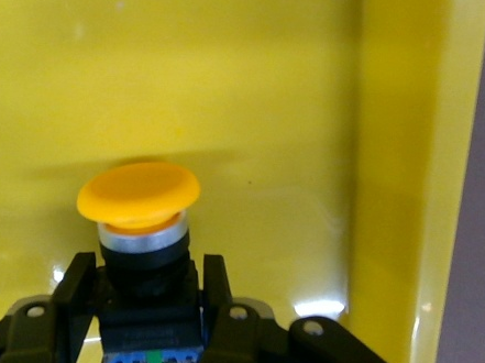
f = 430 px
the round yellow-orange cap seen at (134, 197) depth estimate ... 13 cm
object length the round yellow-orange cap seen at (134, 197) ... 4 cm
